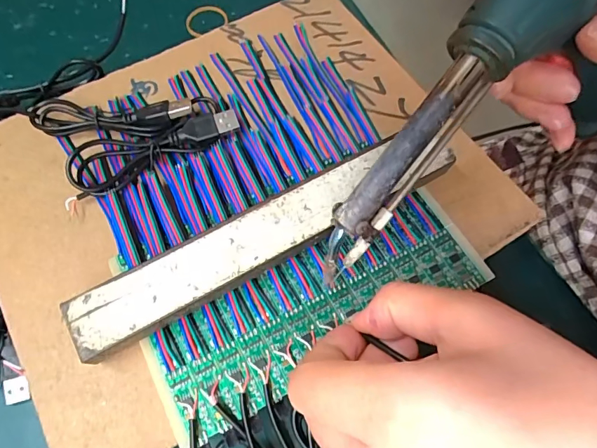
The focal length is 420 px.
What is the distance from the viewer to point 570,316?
0.266m

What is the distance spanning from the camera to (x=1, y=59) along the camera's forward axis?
30.1 centimetres

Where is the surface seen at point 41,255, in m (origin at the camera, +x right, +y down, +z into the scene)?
(-0.131, 0.016, 0.206)

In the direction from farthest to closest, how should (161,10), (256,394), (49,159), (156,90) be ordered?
(161,10)
(156,90)
(49,159)
(256,394)

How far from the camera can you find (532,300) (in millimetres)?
276

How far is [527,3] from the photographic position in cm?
16.2

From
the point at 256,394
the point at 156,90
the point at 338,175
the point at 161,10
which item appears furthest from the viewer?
the point at 161,10

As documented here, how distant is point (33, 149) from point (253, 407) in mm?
187

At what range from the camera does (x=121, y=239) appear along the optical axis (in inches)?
8.22

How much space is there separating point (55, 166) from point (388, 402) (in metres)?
0.210

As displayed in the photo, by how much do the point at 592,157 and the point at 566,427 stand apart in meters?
0.216

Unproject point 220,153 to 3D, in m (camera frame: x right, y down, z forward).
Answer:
(-0.043, -0.038, 0.227)

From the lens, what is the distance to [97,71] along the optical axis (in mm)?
263

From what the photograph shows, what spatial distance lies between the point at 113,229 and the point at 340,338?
12.6cm

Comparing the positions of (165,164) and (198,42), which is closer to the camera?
(165,164)

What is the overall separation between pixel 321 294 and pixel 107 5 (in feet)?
0.957

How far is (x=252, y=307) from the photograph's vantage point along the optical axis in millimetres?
199

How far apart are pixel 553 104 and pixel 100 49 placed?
300 mm

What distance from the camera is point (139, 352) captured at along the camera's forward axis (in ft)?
0.622

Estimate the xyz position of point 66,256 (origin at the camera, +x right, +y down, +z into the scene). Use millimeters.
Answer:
(-118, 17, 207)

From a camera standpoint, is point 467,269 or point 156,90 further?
point 156,90

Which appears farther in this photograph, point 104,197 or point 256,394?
point 104,197

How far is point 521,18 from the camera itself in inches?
6.33
